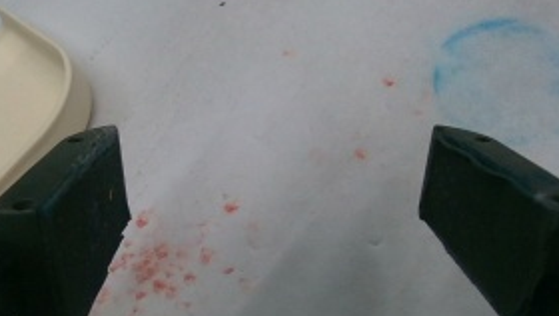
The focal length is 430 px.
Along the camera's viewing axis, pixel (0, 191) is 6 inches out.
Along the camera's viewing axis, pixel (470, 31) is 6 inches out.
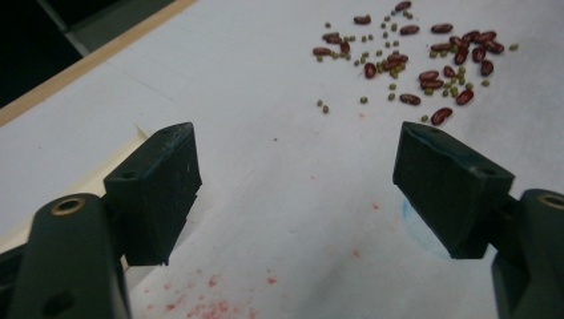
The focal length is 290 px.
Along the camera's viewing axis, pixel (313, 242) is 6 inches out.
Along the camera's viewing axis, pixel (435, 253) is 6 inches out.
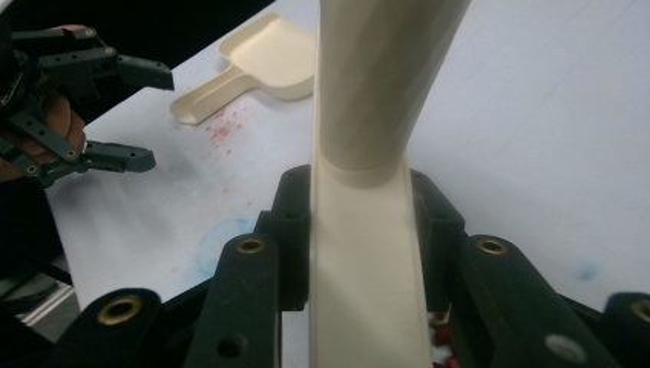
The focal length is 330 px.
Along the camera's viewing axis, pixel (434, 253) is 3 inches out.
Along the camera's viewing axis, pixel (233, 144) is 12 inches out.
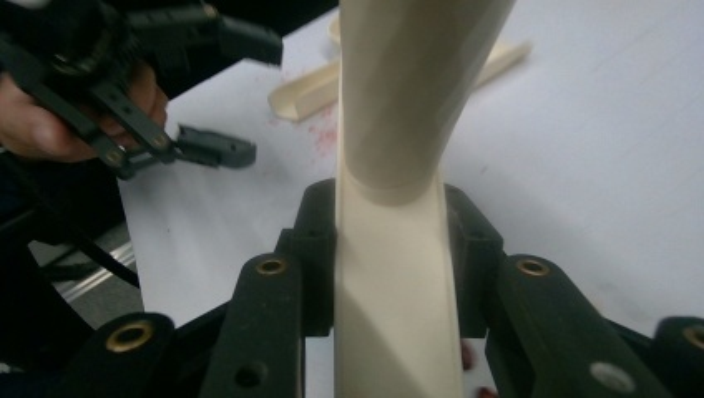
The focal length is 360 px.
Along the camera's viewing axis, pixel (326, 29) is 15 inches out.
Along the camera's viewing axis, pixel (150, 100) is 9 inches out.
